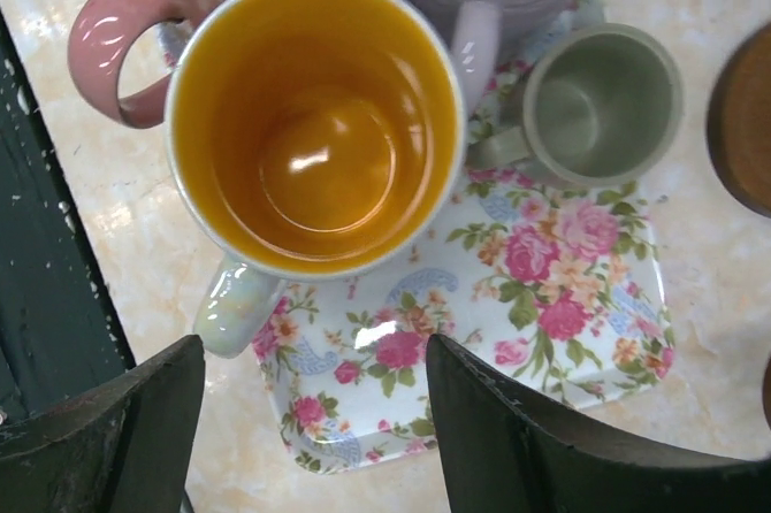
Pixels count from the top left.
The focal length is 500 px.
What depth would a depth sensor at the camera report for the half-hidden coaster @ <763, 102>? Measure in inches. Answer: 9.8
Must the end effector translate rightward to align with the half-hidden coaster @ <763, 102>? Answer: Yes
